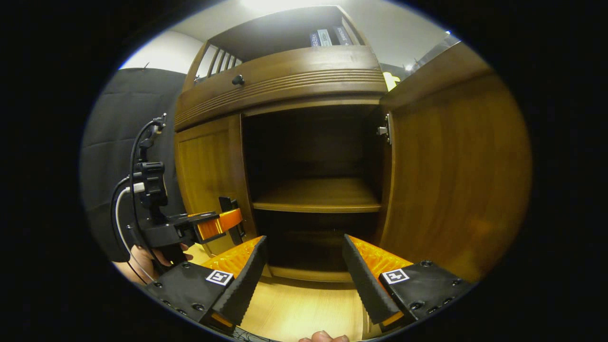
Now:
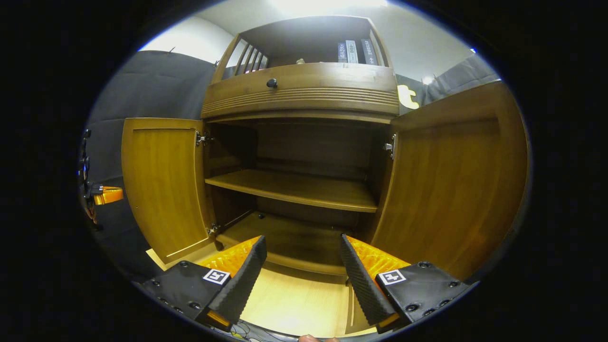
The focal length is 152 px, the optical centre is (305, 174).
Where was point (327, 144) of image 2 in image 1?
[315, 141]
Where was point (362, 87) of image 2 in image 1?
[339, 68]
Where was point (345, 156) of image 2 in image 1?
[336, 151]
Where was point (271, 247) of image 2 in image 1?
[276, 259]
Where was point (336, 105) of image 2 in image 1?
[312, 91]
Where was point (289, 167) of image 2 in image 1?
[279, 171]
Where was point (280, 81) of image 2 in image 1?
[247, 76]
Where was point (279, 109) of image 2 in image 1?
[249, 106]
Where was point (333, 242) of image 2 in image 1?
[338, 246]
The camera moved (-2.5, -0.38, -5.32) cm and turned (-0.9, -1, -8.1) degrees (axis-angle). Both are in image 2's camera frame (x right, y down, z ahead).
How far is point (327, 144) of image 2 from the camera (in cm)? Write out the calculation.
Match in image 1: (315, 141)
Lens distortion: small
Without the rotation = (315, 141) rotated by (0.9, 1, 8.1) degrees = (322, 140)
Shift in x = 322 - 327 = -5 px, too small to triangulate
Depth by eye ≈ 66.0 cm
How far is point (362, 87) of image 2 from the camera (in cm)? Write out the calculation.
Match in image 1: (339, 68)
Lens distortion: too large to triangulate
Depth by eye ≈ 25.9 cm
